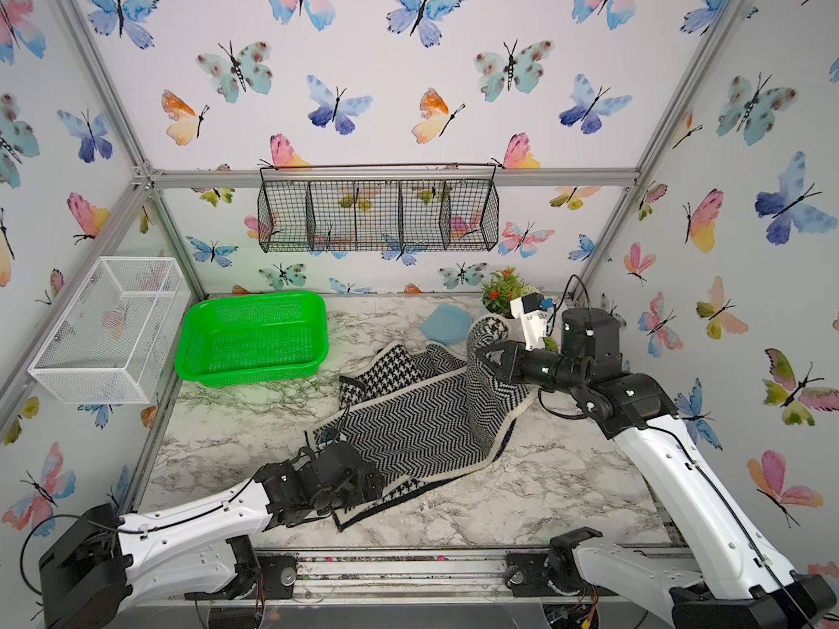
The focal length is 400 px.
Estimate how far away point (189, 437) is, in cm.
94.1
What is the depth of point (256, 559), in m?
0.672
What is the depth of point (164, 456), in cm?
91.0
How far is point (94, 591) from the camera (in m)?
0.400
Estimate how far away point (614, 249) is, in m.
1.099
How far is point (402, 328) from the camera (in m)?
1.157
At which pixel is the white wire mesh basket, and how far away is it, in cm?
(119, 322), 77.9 cm
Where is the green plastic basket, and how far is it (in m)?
(228, 340), 1.123 m
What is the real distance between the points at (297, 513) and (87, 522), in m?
0.253
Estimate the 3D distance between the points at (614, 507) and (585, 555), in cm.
28.6
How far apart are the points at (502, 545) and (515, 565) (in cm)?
4.5
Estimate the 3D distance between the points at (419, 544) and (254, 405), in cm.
49.8
